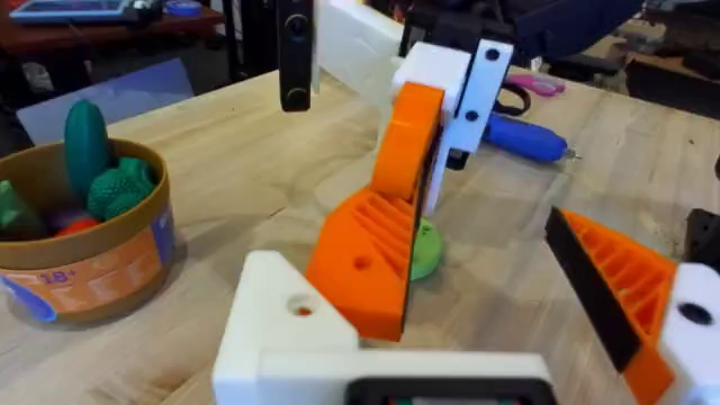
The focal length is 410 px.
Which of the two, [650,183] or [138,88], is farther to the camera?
[138,88]

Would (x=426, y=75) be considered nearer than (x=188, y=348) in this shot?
Yes

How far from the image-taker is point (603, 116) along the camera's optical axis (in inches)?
29.31

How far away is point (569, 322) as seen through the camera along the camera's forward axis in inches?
14.29

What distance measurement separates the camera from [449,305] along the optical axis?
367 mm

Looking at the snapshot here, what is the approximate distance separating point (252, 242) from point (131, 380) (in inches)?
6.30

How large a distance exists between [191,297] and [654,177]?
0.621m

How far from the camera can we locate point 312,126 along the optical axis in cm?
62.2

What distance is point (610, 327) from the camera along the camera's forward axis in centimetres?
13.3

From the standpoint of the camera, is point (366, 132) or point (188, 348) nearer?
point (188, 348)

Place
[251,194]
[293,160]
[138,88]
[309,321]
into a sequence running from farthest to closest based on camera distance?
[138,88], [293,160], [251,194], [309,321]

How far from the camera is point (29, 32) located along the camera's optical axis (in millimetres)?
1200

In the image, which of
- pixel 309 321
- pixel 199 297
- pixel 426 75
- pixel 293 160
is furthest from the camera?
pixel 293 160

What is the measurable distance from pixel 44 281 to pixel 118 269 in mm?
44

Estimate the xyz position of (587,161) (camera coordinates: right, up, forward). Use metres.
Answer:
(0.340, 0.067, 0.603)

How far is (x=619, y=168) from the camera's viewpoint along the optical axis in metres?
0.595

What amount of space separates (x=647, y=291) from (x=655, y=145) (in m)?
0.678

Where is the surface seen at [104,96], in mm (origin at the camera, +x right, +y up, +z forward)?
(-862, 376, 1396)

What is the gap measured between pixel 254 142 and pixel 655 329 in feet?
1.721

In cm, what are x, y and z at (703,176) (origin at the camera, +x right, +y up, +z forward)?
(50.5, 4.4, 59.6)

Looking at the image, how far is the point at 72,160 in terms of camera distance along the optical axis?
329 mm

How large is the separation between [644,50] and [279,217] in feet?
5.598

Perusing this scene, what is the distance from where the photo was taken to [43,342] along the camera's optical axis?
30.8 cm
